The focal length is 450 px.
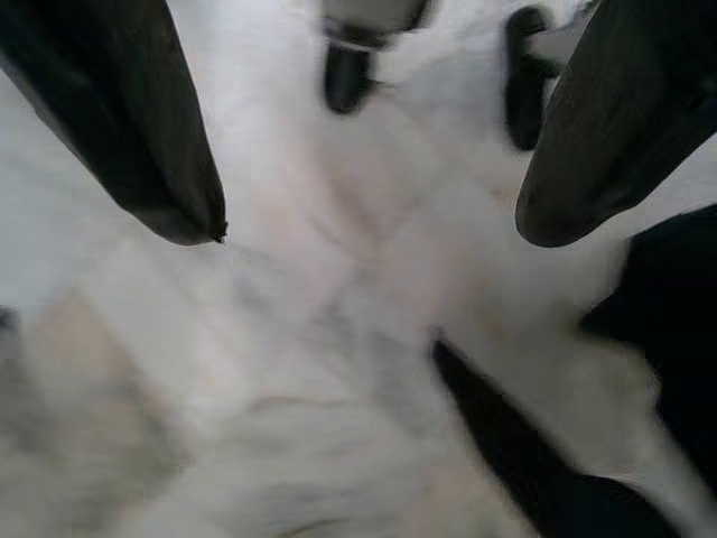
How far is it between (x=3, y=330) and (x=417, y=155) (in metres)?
0.68

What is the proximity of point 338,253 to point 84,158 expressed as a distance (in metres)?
0.57

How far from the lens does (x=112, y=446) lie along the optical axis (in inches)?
31.61

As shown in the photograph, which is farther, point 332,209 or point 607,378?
point 607,378

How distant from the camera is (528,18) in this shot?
2.007 ft

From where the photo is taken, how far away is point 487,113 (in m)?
0.63

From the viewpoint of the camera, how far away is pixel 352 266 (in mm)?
646

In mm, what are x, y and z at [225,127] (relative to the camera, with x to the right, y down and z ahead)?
(-182, -204, 599)

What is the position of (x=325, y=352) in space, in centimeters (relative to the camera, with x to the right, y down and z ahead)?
(-5.1, 11.3, 67.0)

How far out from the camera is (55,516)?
86.0cm

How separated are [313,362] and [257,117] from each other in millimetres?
361

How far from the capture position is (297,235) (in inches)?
24.85

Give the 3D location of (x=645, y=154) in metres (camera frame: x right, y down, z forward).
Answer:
(0.043, -0.018, 0.065)

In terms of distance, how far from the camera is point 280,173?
2.021 ft

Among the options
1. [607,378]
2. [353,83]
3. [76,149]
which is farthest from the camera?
[607,378]

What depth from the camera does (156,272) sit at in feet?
2.05

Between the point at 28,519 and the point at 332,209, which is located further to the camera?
the point at 28,519

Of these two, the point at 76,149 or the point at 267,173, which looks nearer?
the point at 76,149

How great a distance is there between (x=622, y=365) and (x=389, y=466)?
0.48 m

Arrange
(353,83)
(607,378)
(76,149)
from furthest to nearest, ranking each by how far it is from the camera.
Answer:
(607,378), (353,83), (76,149)

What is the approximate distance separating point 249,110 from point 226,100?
3.2 cm

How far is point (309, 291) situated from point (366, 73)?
0.31 m

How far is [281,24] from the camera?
0.59 meters
